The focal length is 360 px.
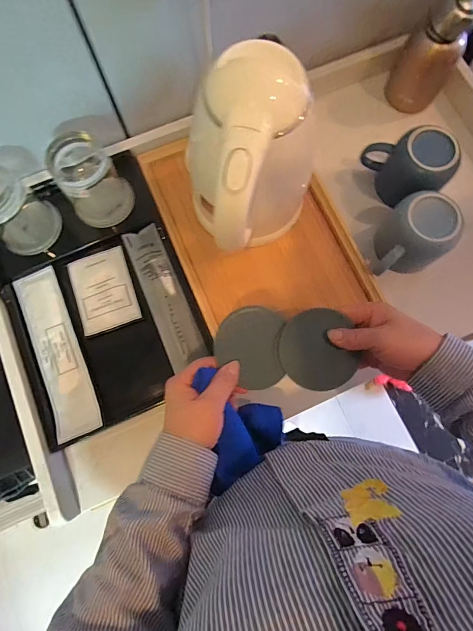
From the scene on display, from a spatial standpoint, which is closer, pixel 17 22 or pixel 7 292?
pixel 7 292

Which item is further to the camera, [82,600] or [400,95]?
[400,95]

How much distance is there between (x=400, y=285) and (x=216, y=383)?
1.236ft

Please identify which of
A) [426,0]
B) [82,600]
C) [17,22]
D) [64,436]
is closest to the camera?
[82,600]

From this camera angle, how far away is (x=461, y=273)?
51.8 cm

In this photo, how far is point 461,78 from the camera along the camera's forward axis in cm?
47.9

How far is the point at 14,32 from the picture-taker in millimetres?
669

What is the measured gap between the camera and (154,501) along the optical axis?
0.924ft

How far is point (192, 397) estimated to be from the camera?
0.32 metres

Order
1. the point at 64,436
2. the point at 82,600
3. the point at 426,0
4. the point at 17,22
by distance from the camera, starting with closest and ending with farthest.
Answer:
the point at 82,600
the point at 64,436
the point at 426,0
the point at 17,22

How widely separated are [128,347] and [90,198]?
0.19 meters

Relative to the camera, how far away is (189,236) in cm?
47.8

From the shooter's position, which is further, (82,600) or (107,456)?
(107,456)

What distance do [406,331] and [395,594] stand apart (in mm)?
208

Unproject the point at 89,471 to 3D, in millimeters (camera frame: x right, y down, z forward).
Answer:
(-172, 182, 418)

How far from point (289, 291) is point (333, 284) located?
0.06 meters

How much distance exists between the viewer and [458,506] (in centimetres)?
24.3

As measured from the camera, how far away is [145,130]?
1.568 ft

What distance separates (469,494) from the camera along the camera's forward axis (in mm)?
242

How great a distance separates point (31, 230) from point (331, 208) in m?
0.38

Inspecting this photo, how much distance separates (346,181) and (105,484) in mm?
498

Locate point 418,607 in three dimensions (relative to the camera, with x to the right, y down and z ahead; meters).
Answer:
(0.080, 0.129, 0.158)

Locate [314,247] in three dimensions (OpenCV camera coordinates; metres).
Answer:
(0.104, -0.090, 0.478)
